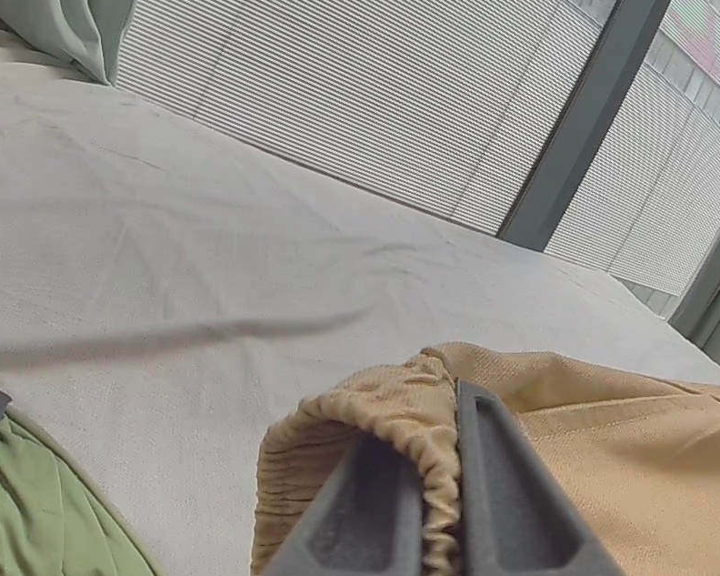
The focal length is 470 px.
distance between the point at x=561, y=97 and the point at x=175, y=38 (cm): 113
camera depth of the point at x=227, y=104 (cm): 104
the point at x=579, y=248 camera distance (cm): 152
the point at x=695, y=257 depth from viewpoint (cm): 175
